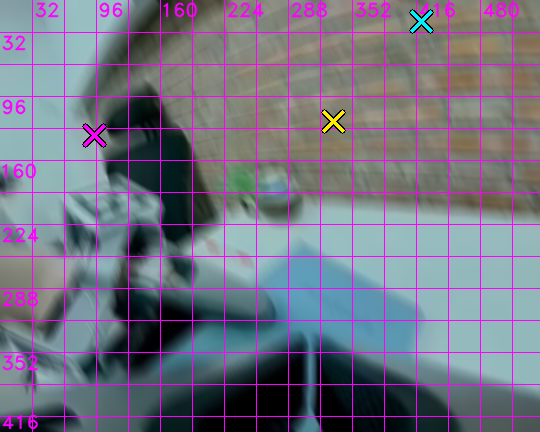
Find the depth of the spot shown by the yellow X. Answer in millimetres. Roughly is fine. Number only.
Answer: 576
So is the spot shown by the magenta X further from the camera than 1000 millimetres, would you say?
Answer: yes
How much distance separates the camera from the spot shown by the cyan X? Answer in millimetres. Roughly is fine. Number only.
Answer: 350
